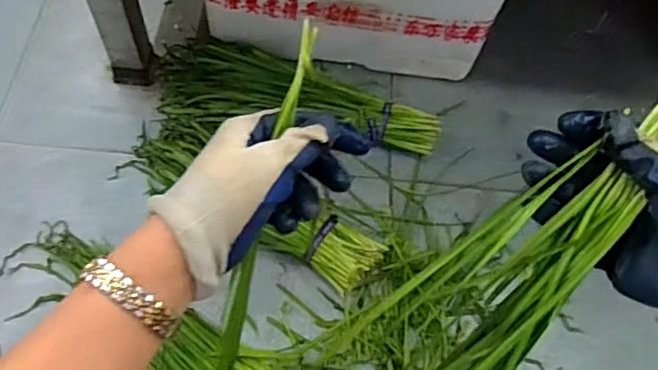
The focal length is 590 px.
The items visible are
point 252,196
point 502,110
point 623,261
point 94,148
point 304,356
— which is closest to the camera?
point 252,196

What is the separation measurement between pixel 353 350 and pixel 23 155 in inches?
21.68

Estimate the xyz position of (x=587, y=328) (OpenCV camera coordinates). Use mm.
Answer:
(339, 187, 808)

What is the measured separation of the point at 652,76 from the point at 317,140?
34.43 inches

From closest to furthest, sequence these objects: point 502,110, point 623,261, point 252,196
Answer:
point 252,196 → point 623,261 → point 502,110

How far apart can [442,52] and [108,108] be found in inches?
21.23

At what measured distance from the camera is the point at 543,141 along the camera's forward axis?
0.385m

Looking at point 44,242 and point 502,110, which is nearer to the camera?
point 44,242

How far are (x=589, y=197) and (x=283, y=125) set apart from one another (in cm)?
20.6

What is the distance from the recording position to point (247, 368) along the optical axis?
74.0 centimetres

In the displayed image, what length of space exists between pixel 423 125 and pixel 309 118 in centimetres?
51.6

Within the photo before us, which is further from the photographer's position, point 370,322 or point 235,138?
point 370,322

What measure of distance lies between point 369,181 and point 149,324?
58.9 centimetres

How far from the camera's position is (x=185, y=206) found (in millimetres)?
324

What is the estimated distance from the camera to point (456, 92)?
0.977 metres

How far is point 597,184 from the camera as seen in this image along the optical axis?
392mm

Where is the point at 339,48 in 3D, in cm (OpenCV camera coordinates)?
(1.7, -22.6, 95.7)

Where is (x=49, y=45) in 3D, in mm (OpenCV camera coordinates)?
(-463, -231, 938)

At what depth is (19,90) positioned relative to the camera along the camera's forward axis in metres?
0.900

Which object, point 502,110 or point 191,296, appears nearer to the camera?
point 191,296

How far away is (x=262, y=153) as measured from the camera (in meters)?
0.349

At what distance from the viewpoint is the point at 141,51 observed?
2.857 ft

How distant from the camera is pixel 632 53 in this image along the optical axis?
1.040 metres
